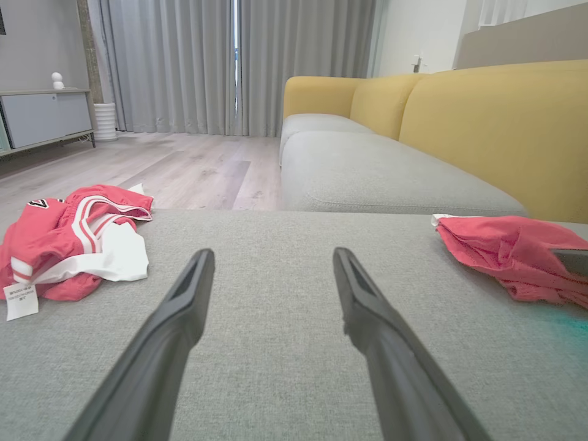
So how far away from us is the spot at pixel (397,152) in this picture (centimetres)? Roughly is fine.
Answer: Its depth is about 115 cm.
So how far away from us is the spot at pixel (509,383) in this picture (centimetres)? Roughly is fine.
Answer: Its depth is about 21 cm.
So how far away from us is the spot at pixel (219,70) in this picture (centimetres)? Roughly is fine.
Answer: Its depth is about 341 cm.
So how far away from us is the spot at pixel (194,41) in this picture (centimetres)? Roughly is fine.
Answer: Its depth is about 328 cm.
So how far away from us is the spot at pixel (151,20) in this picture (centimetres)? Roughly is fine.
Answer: Its depth is about 318 cm.
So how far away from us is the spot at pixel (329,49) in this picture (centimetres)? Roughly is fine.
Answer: Its depth is about 340 cm.
